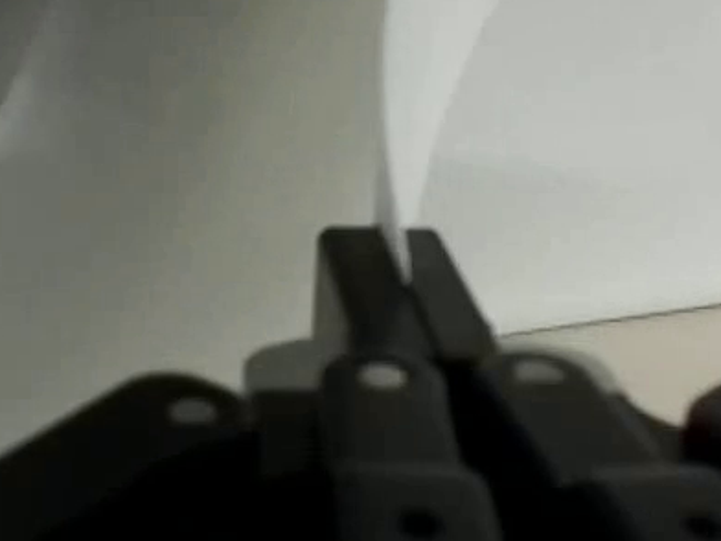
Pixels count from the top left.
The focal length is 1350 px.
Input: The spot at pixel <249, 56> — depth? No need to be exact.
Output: 0.21 meters.
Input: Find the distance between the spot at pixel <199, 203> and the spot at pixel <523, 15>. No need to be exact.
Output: 0.06 meters.
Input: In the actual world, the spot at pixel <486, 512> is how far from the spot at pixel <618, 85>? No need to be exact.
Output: 0.17 meters.
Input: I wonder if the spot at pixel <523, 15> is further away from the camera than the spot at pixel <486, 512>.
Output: Yes.
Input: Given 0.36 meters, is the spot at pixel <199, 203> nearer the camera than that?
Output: Yes.
